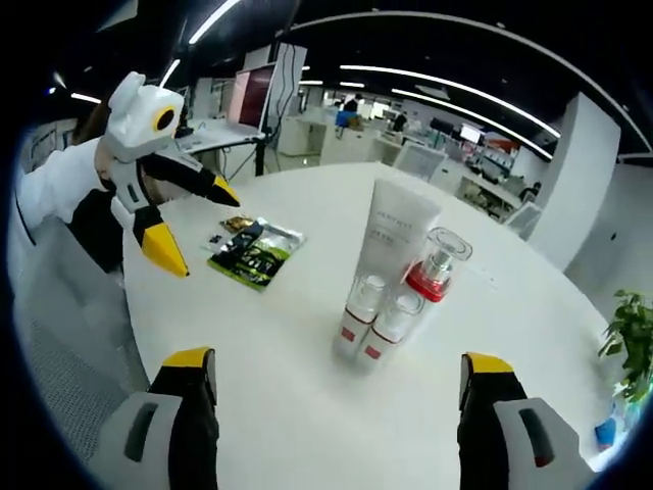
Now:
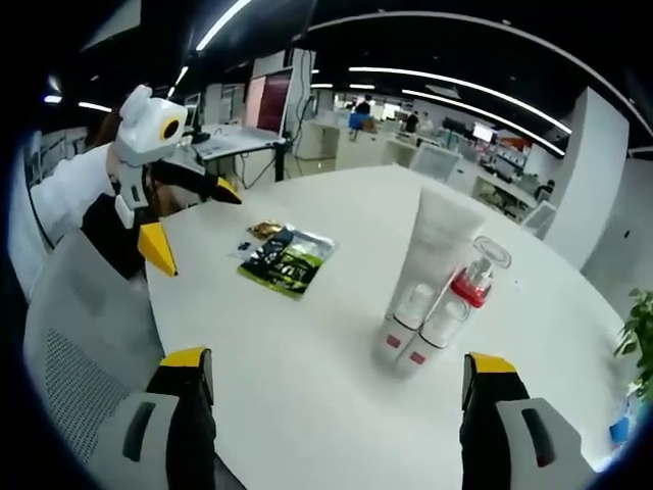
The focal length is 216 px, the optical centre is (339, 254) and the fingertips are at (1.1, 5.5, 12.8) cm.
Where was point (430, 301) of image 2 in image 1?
[381, 294]
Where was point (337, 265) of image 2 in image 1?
[303, 259]
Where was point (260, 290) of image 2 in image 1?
[228, 282]
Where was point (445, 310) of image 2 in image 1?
[396, 304]
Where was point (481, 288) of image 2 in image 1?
[438, 281]
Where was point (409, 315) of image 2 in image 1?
[362, 308]
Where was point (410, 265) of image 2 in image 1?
[365, 257]
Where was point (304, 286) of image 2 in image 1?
[268, 279]
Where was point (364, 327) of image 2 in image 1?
[326, 320]
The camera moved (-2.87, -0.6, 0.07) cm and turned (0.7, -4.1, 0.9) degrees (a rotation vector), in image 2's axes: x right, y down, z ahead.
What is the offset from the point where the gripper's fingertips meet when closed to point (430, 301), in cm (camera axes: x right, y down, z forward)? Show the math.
Same point in image 1: (381, 294)
Lens distortion: too large to triangulate
Estimated depth: about 16.2 cm
Right of the camera: about 7.4 cm
Down from the camera: about 3.8 cm
From the fingertips = (right, down, depth) - fingertips = (7.4, 3.8, 16.2) - (1.1, 5.5, 12.8) = (6.3, -1.7, 3.4) cm
Between the fingers? no
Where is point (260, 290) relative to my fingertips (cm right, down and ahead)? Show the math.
Same point in image 1: (228, 282)
Lens distortion: too large to triangulate
Estimated depth: about 29.6 cm
Right of the camera: about -11.4 cm
Down from the camera: about 5.2 cm
From the fingertips = (right, down, depth) - fingertips = (-11.4, 5.2, 29.6) - (1.1, 5.5, 12.8) = (-12.5, -0.3, 16.8) cm
Between the fingers? no
